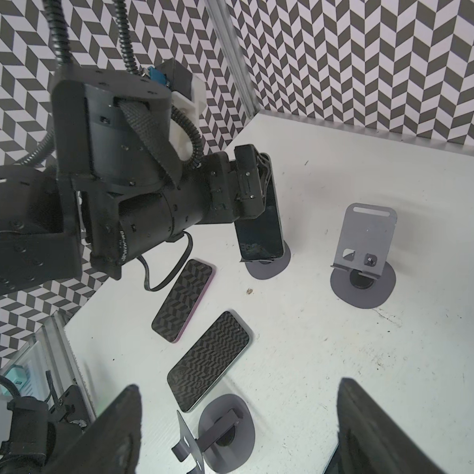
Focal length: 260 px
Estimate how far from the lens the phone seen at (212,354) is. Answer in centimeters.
41.6 cm
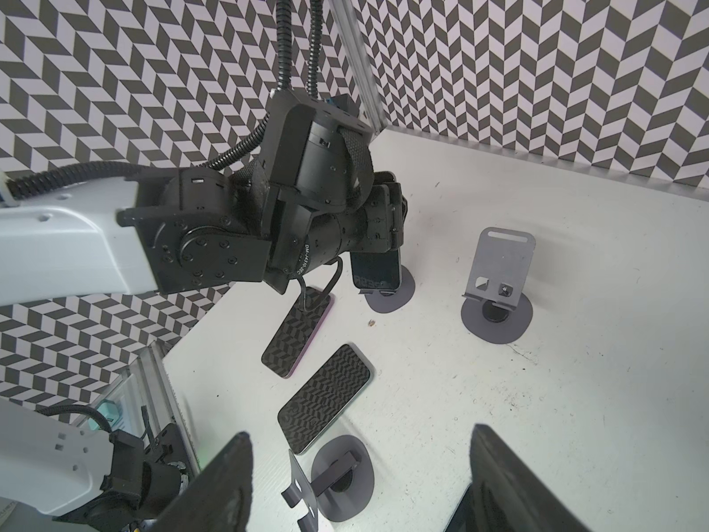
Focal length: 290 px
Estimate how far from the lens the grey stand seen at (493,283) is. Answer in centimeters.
34.6 cm
